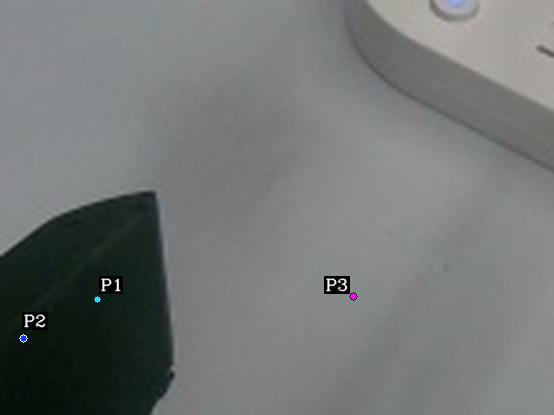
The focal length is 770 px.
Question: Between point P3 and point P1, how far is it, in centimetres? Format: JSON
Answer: {"answer_cm": 16.4}

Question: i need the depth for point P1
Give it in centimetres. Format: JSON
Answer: {"answer_cm": 8.1}

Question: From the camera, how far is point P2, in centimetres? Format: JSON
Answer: {"answer_cm": 7.1}

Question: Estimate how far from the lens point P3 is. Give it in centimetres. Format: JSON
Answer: {"answer_cm": 23.9}

